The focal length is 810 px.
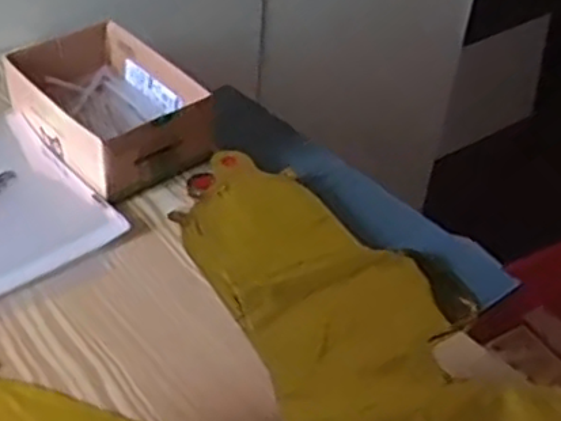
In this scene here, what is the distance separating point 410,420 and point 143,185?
32.1 cm

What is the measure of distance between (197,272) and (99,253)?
0.088 meters

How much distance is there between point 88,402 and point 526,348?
0.773 metres

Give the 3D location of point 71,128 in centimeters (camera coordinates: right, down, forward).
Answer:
(-18.7, -7.2, 71.4)

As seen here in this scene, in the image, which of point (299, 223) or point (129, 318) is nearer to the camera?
point (129, 318)

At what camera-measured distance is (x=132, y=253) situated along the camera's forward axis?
0.689 m

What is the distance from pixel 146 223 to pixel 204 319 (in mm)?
127

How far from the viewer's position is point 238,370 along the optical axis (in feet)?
1.964

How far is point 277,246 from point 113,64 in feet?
0.958

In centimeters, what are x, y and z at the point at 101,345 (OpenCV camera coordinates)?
(-13.8, 10.4, 60.6)

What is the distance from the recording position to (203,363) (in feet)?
1.977

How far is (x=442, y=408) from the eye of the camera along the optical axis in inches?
23.51

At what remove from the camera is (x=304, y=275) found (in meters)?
0.680

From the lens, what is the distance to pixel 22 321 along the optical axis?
616mm

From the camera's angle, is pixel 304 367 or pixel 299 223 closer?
pixel 304 367

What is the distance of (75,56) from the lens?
33.15 inches

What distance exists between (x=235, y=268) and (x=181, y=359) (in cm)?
10.7

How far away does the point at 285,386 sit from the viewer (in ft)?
1.929

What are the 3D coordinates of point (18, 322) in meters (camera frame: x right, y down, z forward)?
(-0.206, 0.088, 0.615)

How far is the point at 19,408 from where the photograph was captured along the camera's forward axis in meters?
0.551
